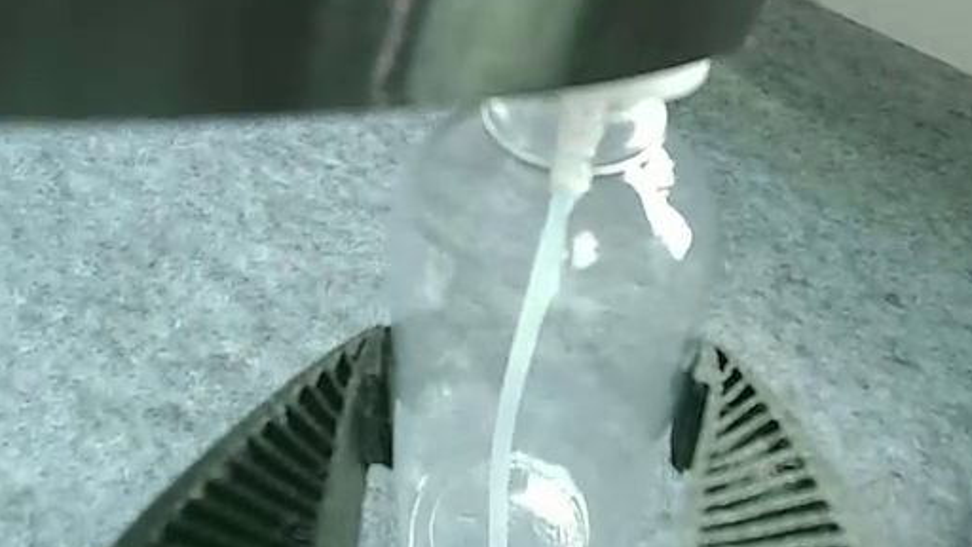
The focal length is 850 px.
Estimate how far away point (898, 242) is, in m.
0.322
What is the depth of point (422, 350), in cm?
11.6
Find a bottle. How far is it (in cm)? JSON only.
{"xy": [555, 232], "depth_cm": 9.9}
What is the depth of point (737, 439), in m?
0.105
